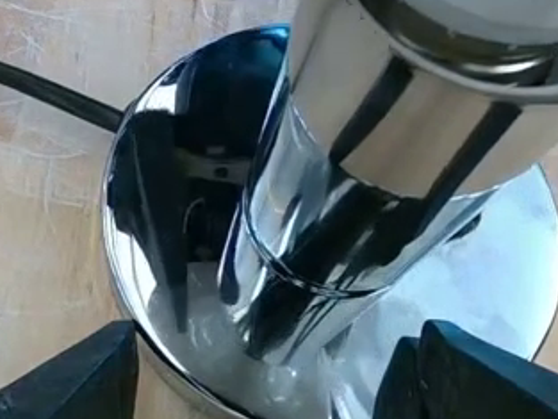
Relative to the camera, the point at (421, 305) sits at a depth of 11.3 centimeters.
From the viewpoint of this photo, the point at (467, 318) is 11.5 centimeters away.
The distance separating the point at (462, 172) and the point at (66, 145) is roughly 8.7 centimeters.
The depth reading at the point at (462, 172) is 6.9 centimeters.
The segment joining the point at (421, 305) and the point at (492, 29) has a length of 6.7 centimeters.
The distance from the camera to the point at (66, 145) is 12.4 centimeters.
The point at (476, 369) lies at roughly 8.5 centimeters from the camera.
